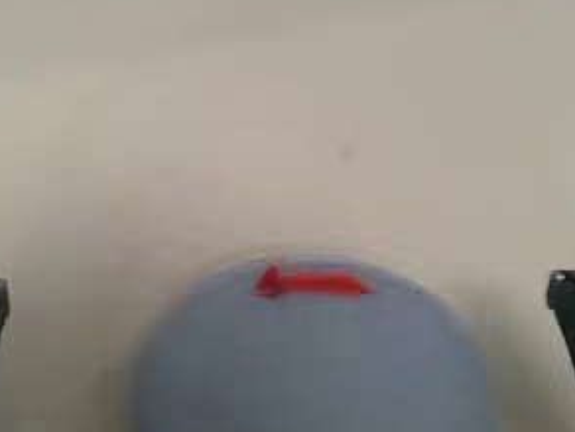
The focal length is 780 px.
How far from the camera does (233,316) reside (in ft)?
0.313

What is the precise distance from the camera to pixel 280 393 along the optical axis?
87 millimetres

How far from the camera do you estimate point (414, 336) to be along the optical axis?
0.312 feet

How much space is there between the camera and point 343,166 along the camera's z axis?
146 mm

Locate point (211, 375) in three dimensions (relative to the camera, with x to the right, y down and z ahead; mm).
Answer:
(-9, 19, 90)

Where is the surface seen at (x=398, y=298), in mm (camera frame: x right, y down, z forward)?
(14, 10, 99)

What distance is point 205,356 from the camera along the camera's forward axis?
0.092 metres

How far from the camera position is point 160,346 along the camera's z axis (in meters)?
0.097

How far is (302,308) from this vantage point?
9.6 cm

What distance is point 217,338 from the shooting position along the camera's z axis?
9.3cm

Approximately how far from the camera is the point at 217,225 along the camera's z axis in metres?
0.131
